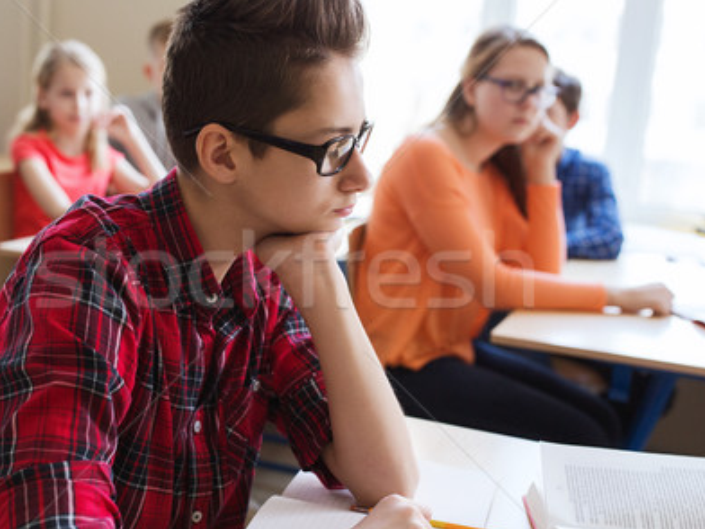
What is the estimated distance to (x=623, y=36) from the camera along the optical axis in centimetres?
340

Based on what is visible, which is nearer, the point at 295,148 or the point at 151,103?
the point at 295,148

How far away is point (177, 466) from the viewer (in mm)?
967

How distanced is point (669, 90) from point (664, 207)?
444 mm

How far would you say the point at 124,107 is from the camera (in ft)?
11.6

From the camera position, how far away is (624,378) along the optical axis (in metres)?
2.37

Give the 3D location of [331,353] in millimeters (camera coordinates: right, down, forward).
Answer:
(-26, 108, 1058)

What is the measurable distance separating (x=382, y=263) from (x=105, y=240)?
1182 mm

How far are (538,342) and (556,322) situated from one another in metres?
0.17

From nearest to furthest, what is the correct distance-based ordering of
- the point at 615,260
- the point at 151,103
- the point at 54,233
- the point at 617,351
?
the point at 54,233, the point at 617,351, the point at 615,260, the point at 151,103

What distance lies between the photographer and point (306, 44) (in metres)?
0.94

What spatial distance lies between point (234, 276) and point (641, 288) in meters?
1.32

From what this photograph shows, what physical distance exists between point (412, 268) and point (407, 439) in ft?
3.20

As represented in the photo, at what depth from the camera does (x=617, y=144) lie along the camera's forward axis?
349 centimetres

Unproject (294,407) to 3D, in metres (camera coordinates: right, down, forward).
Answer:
(-0.07, 0.18, 1.10)

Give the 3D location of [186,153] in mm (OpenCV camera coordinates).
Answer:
(-192, -128, 994)

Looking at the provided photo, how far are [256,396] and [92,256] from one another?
324 mm

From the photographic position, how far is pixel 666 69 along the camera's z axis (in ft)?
11.1

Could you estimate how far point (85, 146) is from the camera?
3180mm

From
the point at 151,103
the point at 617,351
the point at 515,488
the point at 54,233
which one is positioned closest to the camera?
the point at 54,233

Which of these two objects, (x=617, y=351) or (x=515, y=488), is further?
(x=617, y=351)

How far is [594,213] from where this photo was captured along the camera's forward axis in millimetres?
2975

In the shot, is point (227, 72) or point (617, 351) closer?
point (227, 72)
